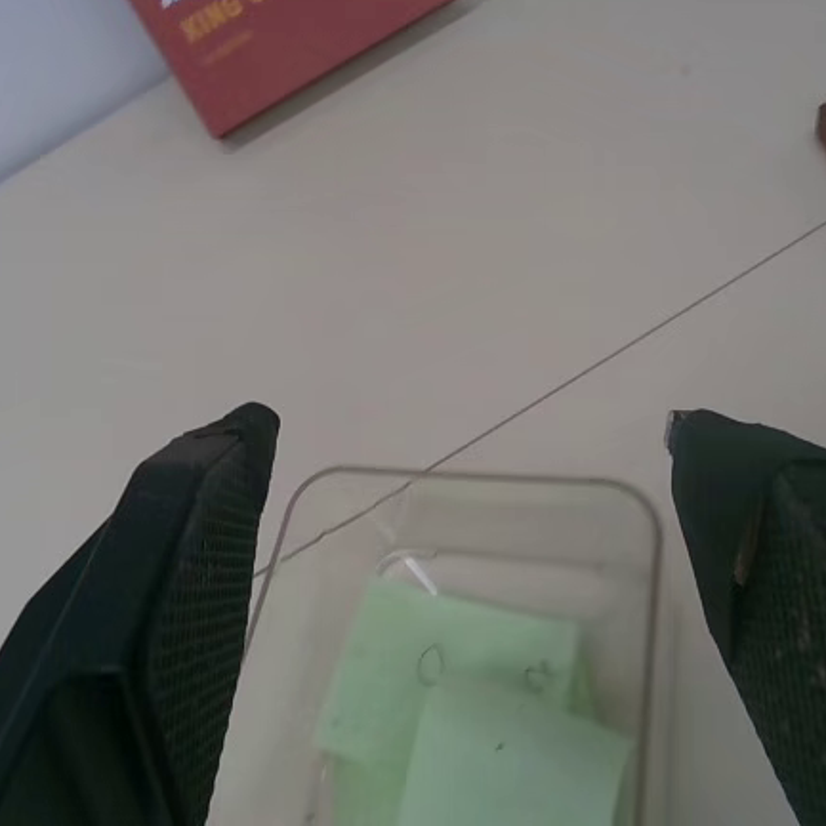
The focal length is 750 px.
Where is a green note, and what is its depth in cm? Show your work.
Position in the image: (502, 758)
Opposite edges: (413, 753), (628, 753)
Apparent size = 628 − 413 = 215 px
True size ≈ 5.4 cm
Distance = focal length × true size / apparent size = 750 × 5.4 / 215 = 18.8 cm
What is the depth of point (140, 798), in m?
0.064
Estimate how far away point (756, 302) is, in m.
0.245
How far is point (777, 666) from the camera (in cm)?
7.4
